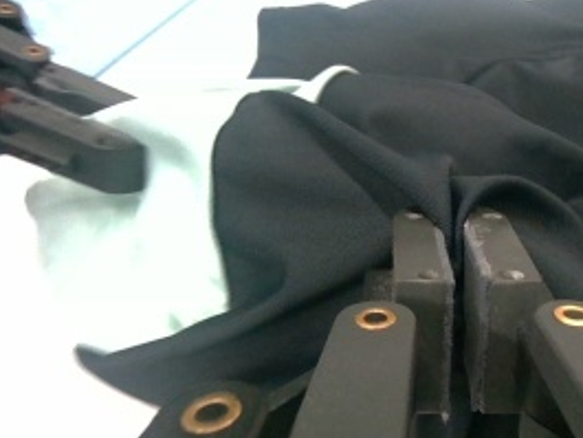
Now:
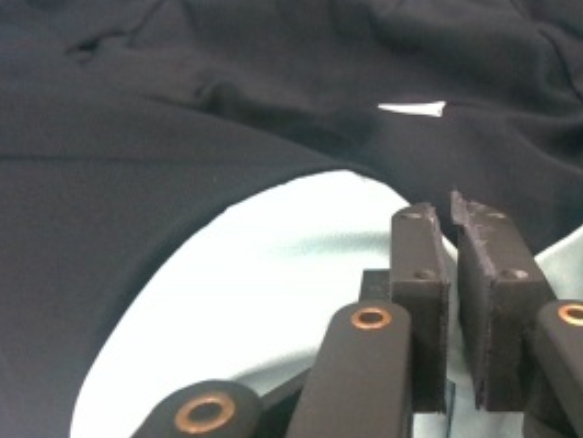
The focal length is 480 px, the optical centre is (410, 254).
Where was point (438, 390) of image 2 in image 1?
on the gripper
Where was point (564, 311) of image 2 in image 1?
on the gripper
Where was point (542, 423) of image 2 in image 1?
on the gripper
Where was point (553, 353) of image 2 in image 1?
on the gripper
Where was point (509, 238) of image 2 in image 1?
on the gripper
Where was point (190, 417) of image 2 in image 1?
on the gripper
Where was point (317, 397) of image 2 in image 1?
on the gripper
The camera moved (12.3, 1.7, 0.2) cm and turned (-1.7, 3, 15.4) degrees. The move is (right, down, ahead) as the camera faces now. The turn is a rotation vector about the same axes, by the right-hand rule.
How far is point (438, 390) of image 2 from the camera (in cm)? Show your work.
Match in image 1: it moves with the camera, so can't triangulate
Depth by eye ≈ 8.5 cm
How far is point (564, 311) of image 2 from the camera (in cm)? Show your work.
Match in image 1: it moves with the camera, so can't triangulate
Depth by eye ≈ 7.4 cm
